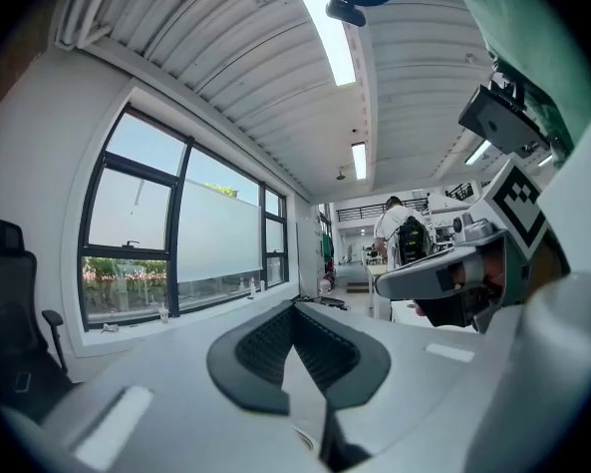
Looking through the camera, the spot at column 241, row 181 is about 2.4 metres away.
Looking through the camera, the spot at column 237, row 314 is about 1.7 metres away.
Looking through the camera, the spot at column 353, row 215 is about 4.9 metres away.
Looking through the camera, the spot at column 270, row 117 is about 1.6 metres away.
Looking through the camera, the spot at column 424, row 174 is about 3.0 metres away.
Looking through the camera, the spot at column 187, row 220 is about 1.5 metres away.
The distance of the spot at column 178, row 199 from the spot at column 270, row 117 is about 1.5 metres.
